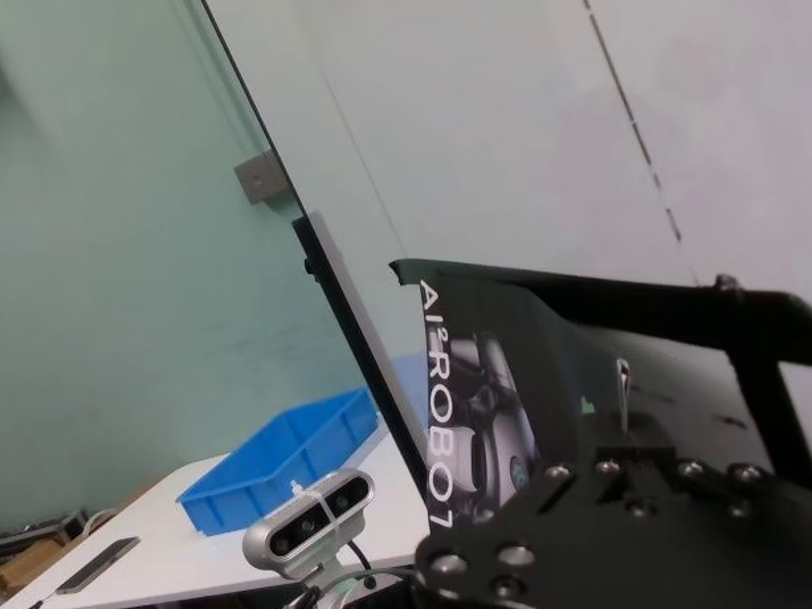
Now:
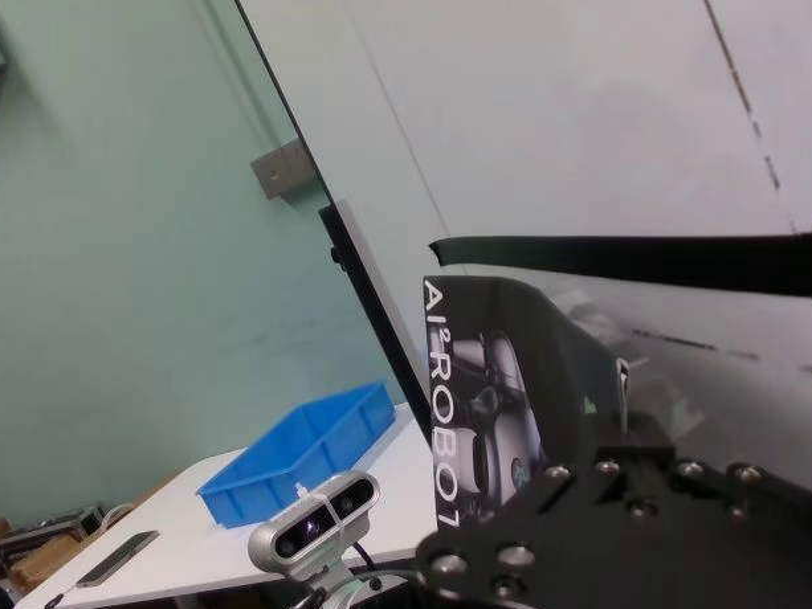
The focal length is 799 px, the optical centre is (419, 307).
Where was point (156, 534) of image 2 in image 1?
[137, 540]
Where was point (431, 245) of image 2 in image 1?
[390, 264]
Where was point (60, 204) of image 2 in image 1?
[42, 208]
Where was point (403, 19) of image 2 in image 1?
[352, 45]
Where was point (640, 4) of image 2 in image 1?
[554, 52]
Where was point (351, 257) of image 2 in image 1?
[324, 269]
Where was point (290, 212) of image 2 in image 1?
[273, 218]
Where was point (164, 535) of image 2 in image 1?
[145, 542]
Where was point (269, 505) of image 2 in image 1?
[249, 513]
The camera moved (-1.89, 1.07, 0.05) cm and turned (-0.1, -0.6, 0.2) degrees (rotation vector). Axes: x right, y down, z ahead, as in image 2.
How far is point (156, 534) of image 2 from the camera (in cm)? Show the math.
Match in image 1: (137, 540)
Lens distortion: small
Corrected for the turn = (137, 540) rotated by (0.1, 0.6, -0.2) degrees = (147, 539)
Disparity in x = 147 − 156 = -9 px, too small to triangulate
Depth by eye ≈ 159.2 cm
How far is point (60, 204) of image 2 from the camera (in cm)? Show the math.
Match in image 1: (42, 208)
Lens distortion: small
Corrected for the turn = (42, 208) rotated by (0.1, 0.6, -0.2) degrees = (52, 208)
Disparity in x = 52 − 60 = -8 px, too small to triangulate
Depth by eye ≈ 187.6 cm
